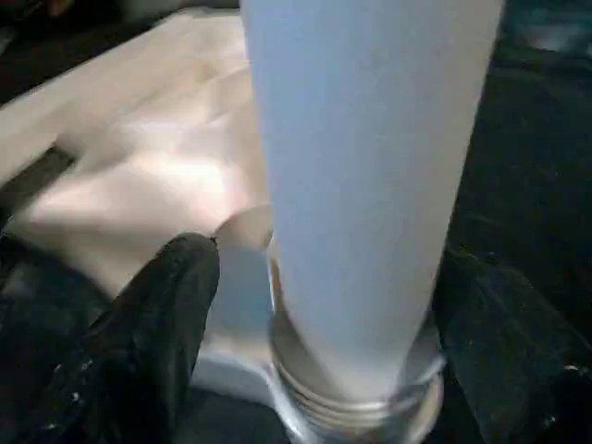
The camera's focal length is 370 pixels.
Prompt: Need depth of the surface at <358, 410> from the camera. No need to be exact.
Response: 3 inches

Prompt: the depth at the surface at <561, 305>? No need to be exact.
Response: 7 inches

